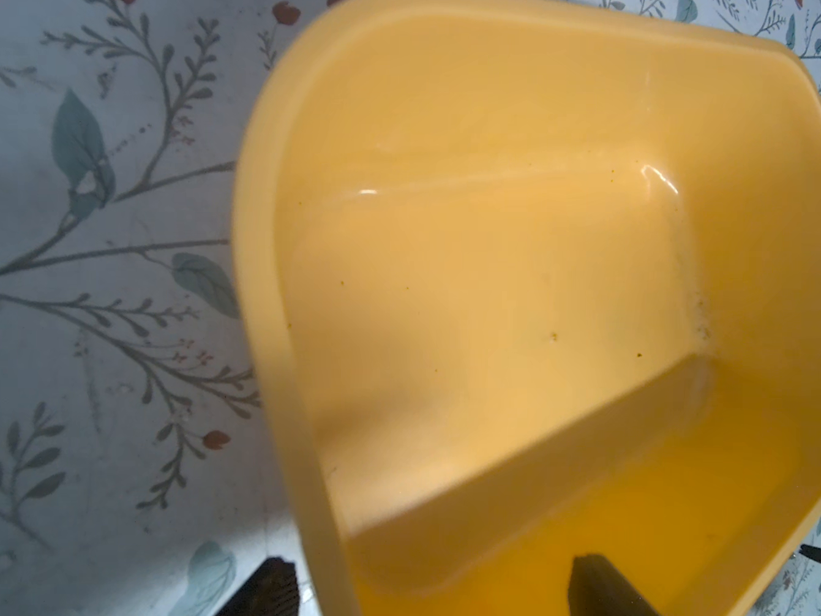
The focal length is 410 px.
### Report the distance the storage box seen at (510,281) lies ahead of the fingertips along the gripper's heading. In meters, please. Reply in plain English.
The forward distance from the fingertips along the tool axis to the storage box seen at (510,281) is 0.092m.

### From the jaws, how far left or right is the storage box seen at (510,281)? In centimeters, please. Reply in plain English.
With respect to the gripper tips, the lateral displacement of the storage box seen at (510,281) is 3.2cm right.

